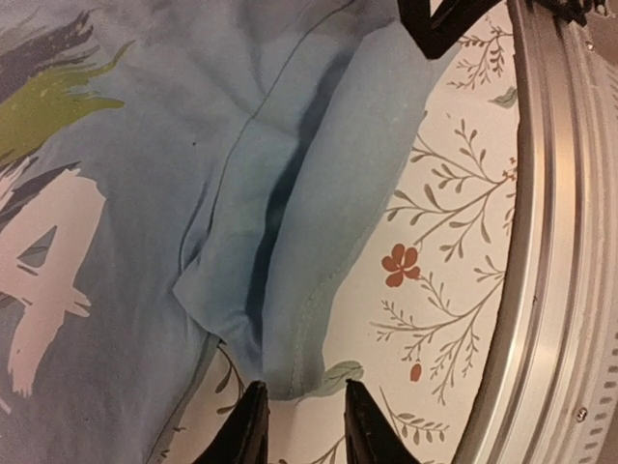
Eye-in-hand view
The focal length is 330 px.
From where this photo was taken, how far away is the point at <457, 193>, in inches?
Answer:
5.7 inches
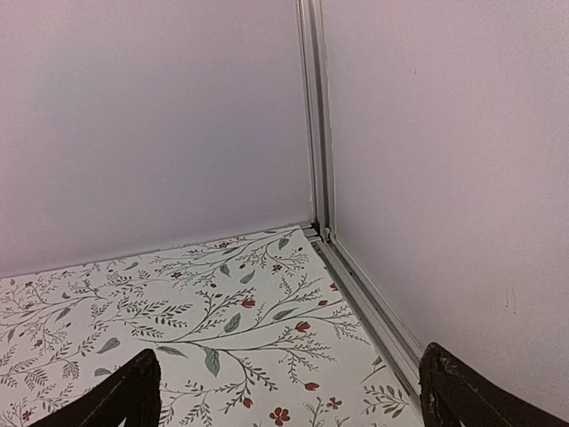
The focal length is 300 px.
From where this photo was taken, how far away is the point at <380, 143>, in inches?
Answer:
12.5 inches
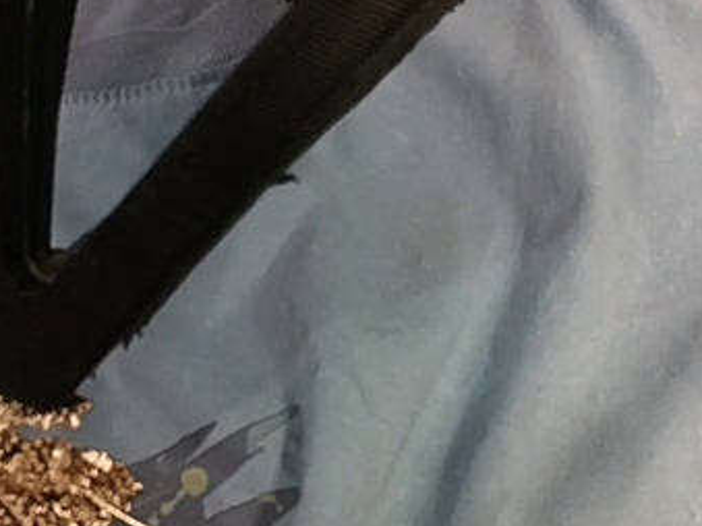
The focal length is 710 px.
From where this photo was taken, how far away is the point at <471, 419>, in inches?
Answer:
4.5 inches
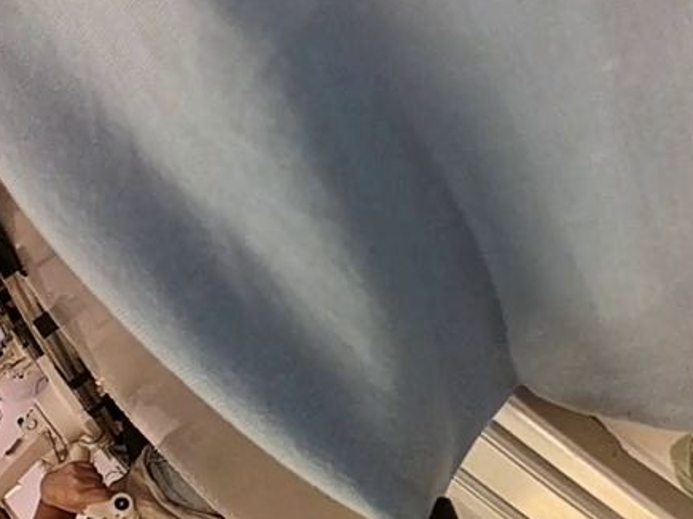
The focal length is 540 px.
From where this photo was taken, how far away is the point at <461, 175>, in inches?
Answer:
3.3 inches
